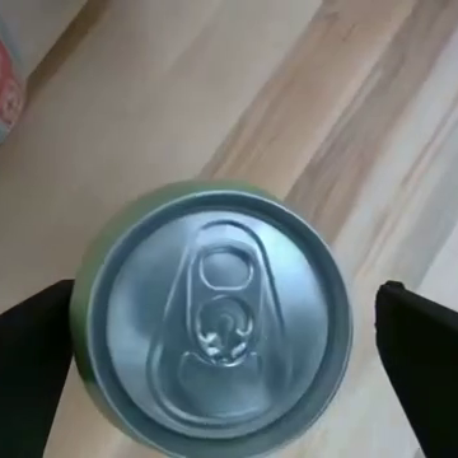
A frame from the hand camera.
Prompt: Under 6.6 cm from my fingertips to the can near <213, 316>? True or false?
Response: True

